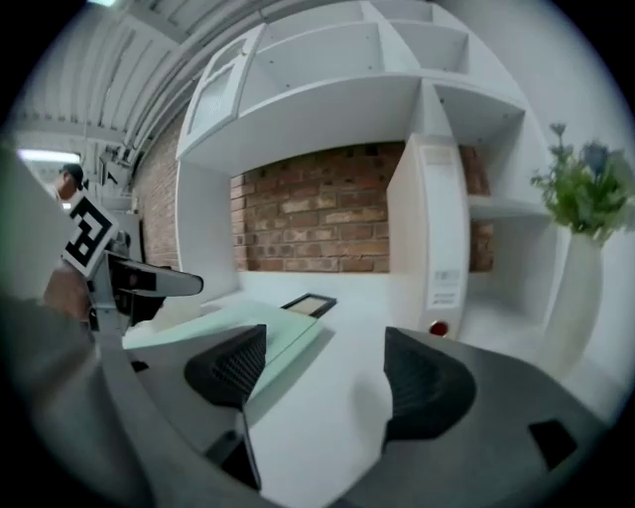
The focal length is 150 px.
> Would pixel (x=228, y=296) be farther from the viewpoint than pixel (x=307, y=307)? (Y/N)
Y.
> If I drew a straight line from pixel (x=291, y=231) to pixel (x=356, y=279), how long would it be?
31.1 centimeters.
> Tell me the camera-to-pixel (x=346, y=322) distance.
32.6 centimeters.
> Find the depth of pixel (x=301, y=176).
54.0 centimeters.
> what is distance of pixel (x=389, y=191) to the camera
32.0 centimeters.
